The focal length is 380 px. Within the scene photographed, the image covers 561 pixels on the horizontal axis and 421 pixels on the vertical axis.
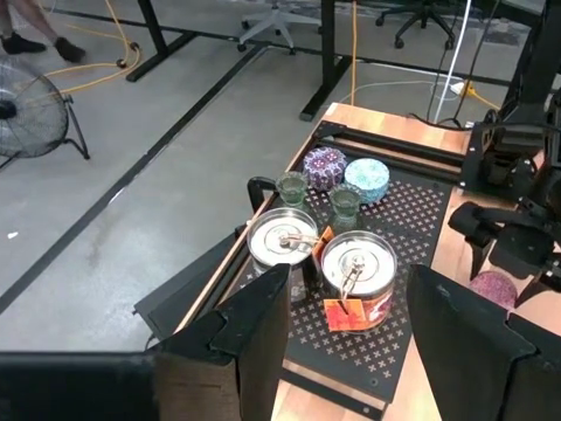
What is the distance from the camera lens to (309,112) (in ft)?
7.582

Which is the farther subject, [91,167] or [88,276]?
[91,167]

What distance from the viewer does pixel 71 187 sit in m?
2.073

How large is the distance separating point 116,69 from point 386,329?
9.964 feet

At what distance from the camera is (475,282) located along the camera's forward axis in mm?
520

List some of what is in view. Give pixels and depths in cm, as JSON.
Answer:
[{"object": "blue holder", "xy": [367, 177], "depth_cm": 51.7}, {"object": "purple-speckled holder", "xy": [324, 166], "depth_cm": 53.8}]

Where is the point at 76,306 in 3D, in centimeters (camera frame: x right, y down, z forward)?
(-82.1, 39.2, 159.6)

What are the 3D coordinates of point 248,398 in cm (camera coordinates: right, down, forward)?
(-0.5, 3.2, 6.5)

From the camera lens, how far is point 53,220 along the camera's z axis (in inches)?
76.02

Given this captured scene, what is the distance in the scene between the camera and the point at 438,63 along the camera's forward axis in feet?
8.546

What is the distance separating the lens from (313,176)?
0.537 m

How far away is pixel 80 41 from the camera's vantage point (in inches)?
126.95

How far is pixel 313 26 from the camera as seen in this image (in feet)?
10.093

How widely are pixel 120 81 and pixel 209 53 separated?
2.223 ft

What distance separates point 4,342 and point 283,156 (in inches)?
57.21

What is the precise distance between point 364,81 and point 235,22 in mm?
1360

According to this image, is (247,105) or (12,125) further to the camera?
(247,105)

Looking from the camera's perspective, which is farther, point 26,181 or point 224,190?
point 26,181
